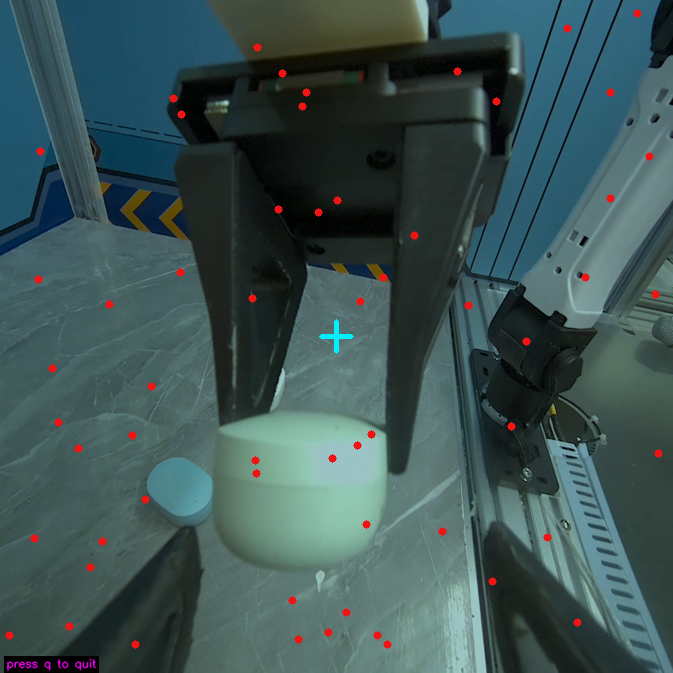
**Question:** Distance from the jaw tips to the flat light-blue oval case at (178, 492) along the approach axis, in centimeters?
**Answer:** 16.4 centimeters

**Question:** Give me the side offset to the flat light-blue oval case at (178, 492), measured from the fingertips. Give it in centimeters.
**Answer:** 13.3 centimeters to the left

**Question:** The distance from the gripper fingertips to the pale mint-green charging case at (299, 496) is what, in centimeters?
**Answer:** 3.2 centimeters

